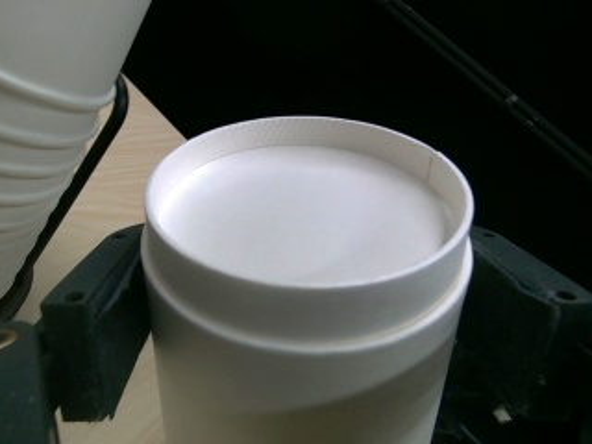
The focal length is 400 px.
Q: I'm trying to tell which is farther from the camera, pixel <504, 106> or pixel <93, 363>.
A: Pixel <504, 106>.
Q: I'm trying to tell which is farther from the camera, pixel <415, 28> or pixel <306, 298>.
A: Pixel <415, 28>.
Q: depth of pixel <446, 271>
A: 7.1 centimetres.
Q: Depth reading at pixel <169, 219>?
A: 7.9 centimetres.
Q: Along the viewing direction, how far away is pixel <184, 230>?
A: 7.7 centimetres.
